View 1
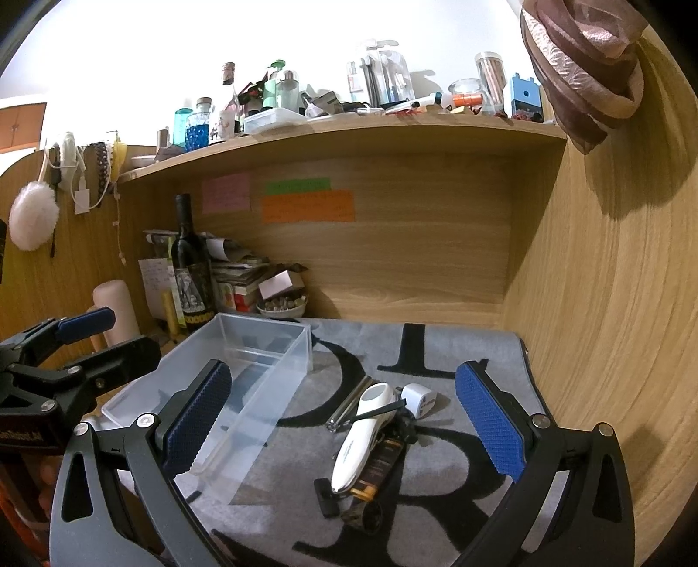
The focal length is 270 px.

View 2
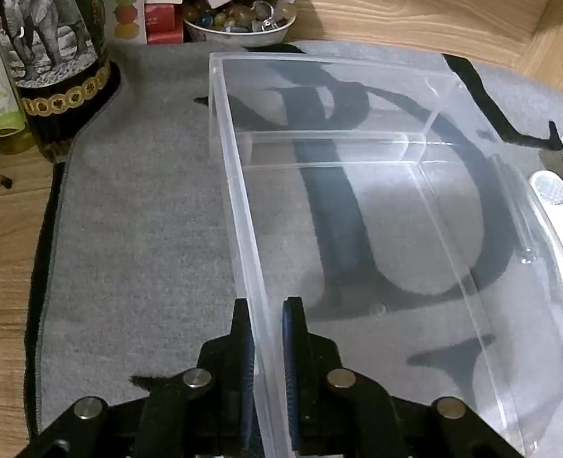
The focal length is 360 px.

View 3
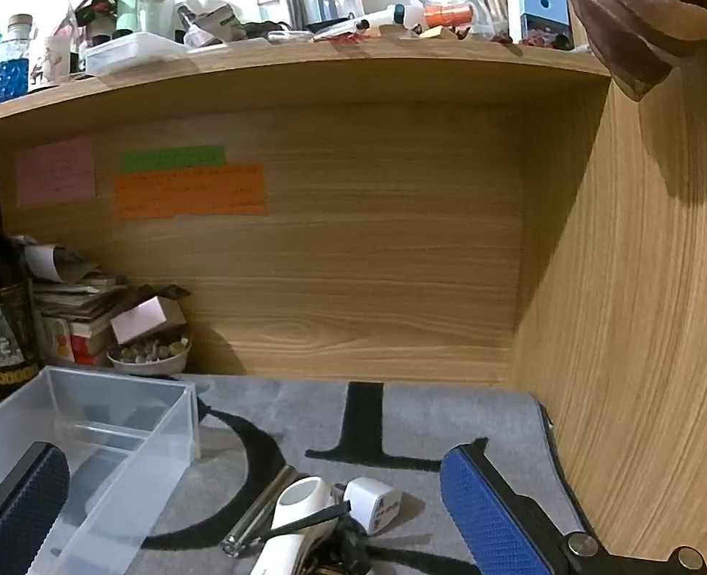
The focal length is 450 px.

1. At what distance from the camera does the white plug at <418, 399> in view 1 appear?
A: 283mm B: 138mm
A
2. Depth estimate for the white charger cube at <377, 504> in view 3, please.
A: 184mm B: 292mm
B
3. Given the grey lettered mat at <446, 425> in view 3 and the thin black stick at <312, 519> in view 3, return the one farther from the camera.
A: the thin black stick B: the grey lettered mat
B
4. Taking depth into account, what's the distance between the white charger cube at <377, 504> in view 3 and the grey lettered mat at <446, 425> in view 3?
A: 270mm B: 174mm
B
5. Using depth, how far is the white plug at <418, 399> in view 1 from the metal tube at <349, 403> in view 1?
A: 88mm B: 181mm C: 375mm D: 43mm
A
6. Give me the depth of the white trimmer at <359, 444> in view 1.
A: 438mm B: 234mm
B
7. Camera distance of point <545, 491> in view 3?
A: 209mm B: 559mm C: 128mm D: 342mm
D
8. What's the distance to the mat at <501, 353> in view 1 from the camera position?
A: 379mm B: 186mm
A
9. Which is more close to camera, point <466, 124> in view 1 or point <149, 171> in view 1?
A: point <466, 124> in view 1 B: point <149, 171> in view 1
A
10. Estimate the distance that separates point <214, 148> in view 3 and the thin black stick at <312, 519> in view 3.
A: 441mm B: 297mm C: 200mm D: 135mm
A
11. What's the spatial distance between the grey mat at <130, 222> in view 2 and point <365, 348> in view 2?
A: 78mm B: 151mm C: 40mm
B
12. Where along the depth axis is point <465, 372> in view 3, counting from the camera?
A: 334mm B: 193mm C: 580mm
C
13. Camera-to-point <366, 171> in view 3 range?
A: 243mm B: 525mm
B
